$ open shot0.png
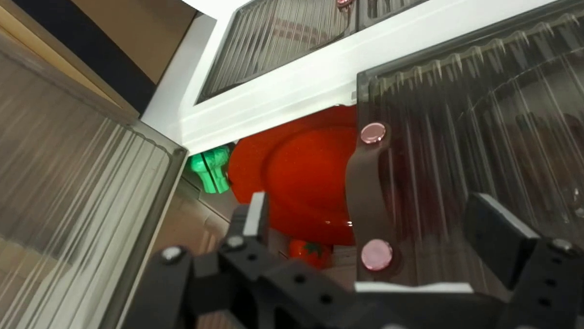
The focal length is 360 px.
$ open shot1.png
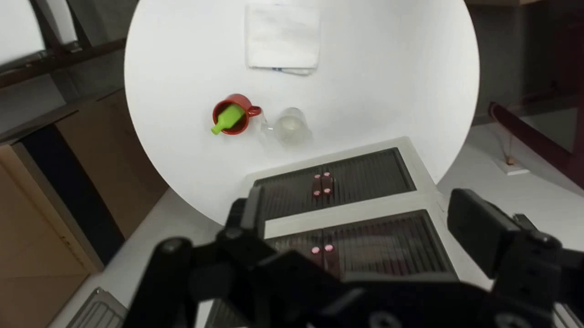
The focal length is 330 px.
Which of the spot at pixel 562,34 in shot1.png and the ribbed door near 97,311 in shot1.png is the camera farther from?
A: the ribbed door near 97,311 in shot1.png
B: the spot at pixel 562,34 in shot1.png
B: the spot at pixel 562,34 in shot1.png
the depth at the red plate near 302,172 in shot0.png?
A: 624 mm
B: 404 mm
B: 404 mm
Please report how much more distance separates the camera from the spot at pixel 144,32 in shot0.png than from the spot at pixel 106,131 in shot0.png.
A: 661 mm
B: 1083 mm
B: 1083 mm
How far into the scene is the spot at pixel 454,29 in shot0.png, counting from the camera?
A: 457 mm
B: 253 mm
B: 253 mm
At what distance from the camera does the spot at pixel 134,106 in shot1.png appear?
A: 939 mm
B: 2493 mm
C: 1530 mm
A: 939 mm
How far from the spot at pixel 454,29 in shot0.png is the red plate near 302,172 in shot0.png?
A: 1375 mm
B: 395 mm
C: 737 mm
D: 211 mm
D: 211 mm
